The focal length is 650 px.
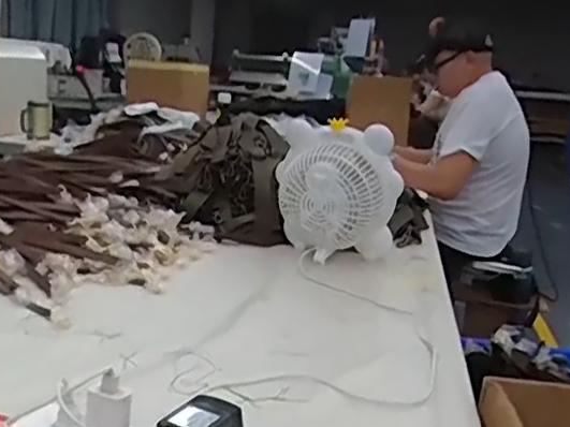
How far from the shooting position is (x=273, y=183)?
1300mm

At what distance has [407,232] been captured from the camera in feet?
4.51

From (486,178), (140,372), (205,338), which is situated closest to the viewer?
(140,372)

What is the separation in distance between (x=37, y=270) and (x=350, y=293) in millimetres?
501

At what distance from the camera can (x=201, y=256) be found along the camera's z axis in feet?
3.90

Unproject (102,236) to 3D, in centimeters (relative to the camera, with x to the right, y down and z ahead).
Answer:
(-31.0, 3.9, 110.5)

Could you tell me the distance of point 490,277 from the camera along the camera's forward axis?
198.9 centimetres

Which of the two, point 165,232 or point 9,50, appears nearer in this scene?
point 165,232

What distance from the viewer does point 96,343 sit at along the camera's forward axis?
2.727 feet

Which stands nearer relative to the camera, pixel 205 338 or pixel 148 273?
pixel 205 338

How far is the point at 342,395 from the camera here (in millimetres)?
741

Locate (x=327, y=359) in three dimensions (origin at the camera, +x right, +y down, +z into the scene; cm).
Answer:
(5.5, 18.9, 84.0)

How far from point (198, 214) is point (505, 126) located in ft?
2.73

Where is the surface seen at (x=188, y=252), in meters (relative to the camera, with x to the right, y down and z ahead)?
(-0.177, 0.072, 1.194)

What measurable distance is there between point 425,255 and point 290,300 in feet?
1.25

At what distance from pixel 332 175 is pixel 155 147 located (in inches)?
31.07

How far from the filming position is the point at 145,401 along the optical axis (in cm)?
72.9

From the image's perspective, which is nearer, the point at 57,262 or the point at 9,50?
the point at 57,262

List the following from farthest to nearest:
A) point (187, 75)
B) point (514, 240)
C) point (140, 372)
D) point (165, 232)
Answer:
point (187, 75), point (514, 240), point (165, 232), point (140, 372)

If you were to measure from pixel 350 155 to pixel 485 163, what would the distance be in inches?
32.61

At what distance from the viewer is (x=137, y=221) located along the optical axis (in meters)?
1.20

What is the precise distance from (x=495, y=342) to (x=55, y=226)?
3.304 feet

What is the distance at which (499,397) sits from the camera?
0.71m
